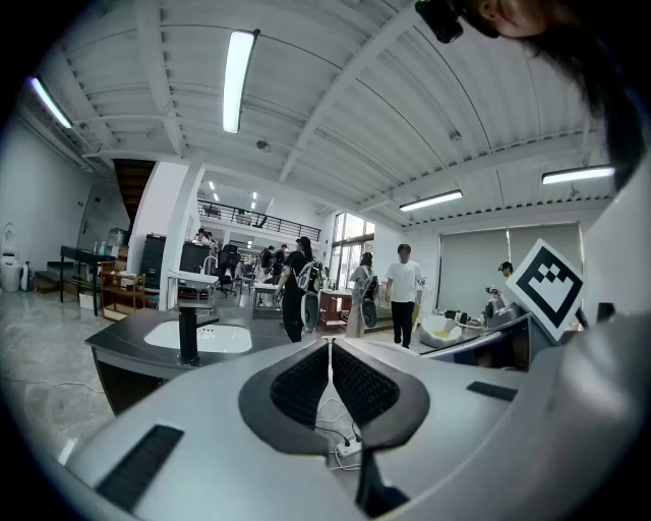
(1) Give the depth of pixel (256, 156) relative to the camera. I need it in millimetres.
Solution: About 2109 mm from the camera.
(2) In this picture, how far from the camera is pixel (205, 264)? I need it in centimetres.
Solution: Somewhere near 233.6 cm.
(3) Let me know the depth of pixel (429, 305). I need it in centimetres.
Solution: 343.4 cm or so.
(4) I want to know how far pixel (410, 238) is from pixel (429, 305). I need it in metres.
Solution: Somewhere around 1.928 m.
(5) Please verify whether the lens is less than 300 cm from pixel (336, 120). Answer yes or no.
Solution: Yes.
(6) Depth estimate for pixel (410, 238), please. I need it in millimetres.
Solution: 4090 mm, roughly.
